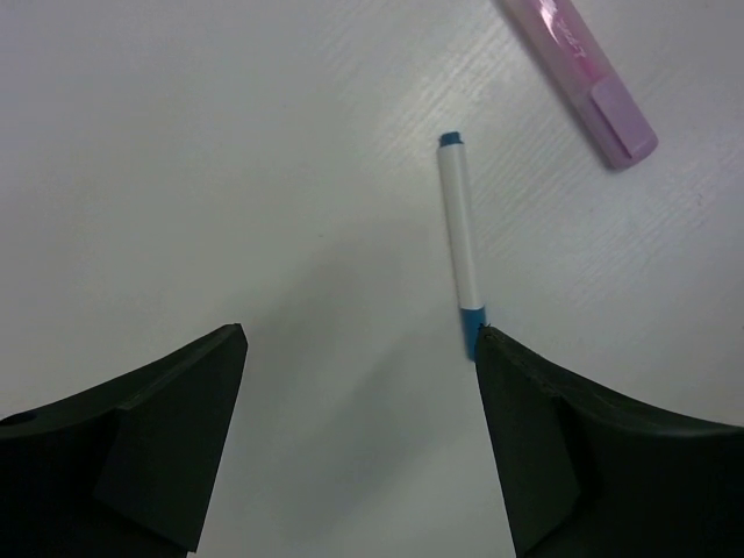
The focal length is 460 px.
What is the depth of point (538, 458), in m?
0.092
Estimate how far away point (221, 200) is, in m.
0.244
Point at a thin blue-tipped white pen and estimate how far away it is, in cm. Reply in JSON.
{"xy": [453, 163], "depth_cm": 23.4}
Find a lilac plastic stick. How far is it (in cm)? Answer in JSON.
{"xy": [564, 41], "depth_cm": 21.8}
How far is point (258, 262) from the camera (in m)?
0.249
